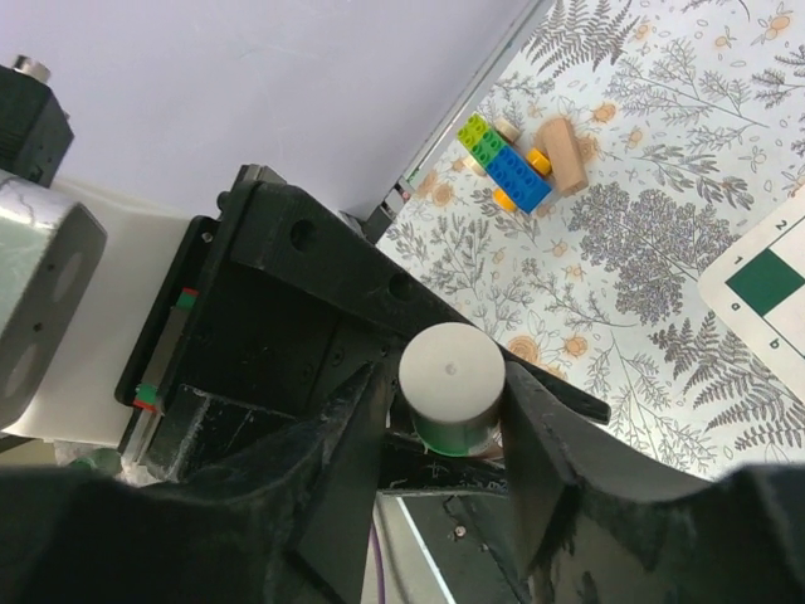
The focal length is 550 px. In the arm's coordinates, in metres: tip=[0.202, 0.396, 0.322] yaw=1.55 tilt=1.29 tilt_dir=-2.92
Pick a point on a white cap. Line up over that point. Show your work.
White cap: pixel (450, 359)
Spot straight below the gripper: (439, 374)
Error right in the picture ~ 0.021 m
Error up in the picture ~ -0.003 m
Picture right, in the arm's axes = (cos(yaw), sin(yaw)) = (cos(1.55), sin(1.55)) = (0.021, 1.000)
Picture up, in the arm's axes = (-sin(yaw), cos(yaw)) = (-1.000, 0.021)
Move = error right * picture right + error up * picture up = 0.021 * (0.021, 1.000) + (-0.003) * (-1.000, 0.021) = (0.003, 0.021) m
Goal = tip + move = (0.202, 0.396) + (0.003, 0.021) = (0.205, 0.417) m
Distance to move = sqrt(0.003**2 + 0.021**2) = 0.021 m
Lined up before the move (within 0.02 m)? 0.021 >= 0.02, so no
